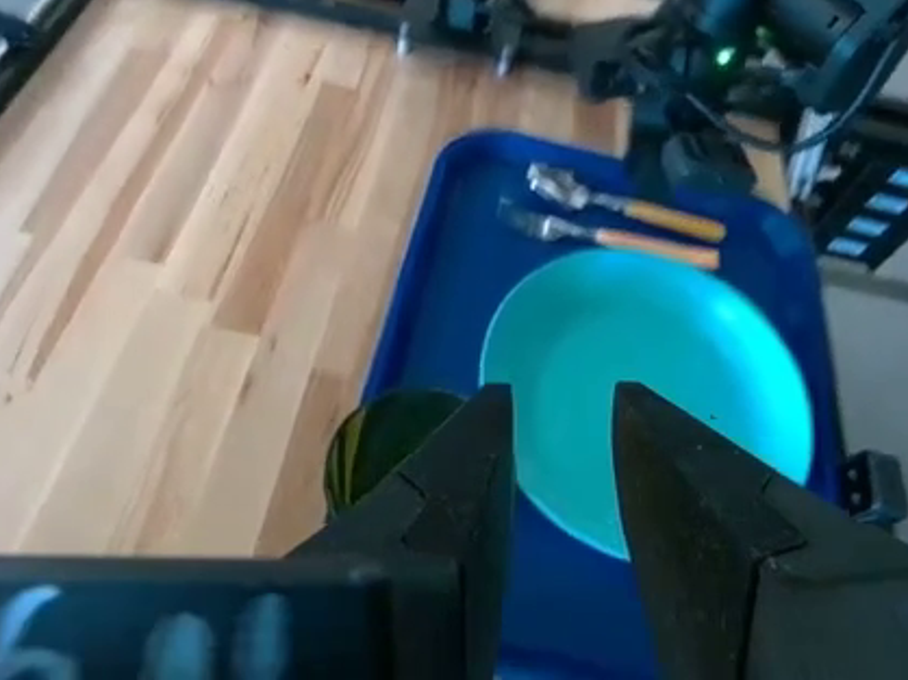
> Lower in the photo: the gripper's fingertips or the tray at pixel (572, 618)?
The tray at pixel (572, 618).
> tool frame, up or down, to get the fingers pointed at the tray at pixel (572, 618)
Down.
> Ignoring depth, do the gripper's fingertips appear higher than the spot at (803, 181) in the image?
No.
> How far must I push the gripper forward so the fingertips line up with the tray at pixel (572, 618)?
About 27 centimeters.
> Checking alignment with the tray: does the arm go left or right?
Right.
